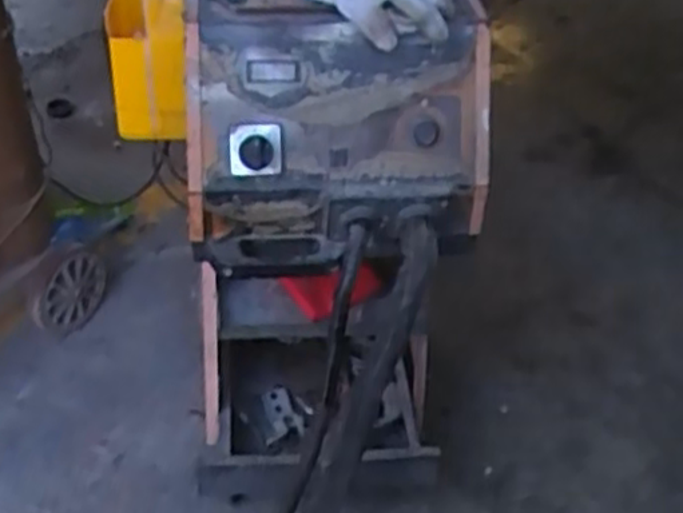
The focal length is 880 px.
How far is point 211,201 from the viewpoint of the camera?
105.6cm

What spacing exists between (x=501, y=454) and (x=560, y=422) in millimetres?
128

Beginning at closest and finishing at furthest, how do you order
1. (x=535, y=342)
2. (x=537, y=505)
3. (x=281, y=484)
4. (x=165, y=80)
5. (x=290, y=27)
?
(x=290, y=27)
(x=165, y=80)
(x=281, y=484)
(x=537, y=505)
(x=535, y=342)

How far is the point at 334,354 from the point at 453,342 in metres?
0.724

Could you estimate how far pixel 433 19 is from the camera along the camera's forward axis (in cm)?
102.5

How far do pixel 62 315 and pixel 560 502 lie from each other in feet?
3.202

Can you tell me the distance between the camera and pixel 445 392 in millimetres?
1696

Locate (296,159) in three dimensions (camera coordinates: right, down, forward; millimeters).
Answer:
(-55, -118, 1059)

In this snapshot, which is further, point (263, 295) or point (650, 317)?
point (650, 317)

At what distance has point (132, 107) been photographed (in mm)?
1161

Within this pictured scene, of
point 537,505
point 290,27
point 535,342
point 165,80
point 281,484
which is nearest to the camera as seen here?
point 290,27

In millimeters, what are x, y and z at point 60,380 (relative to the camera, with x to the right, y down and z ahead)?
(-512, 224, 1612)

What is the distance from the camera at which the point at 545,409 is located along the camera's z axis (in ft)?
5.423

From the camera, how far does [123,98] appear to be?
3.825 feet

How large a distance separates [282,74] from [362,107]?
109mm

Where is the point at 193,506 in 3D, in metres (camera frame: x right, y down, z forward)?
(-0.252, 0.423, 1.522)

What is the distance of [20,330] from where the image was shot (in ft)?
5.564

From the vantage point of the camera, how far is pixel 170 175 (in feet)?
5.413

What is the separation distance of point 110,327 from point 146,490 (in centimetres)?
34.4

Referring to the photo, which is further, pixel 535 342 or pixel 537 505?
pixel 535 342

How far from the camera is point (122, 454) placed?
5.134 ft

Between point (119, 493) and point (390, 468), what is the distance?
1.556 feet

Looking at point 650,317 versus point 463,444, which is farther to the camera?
point 650,317
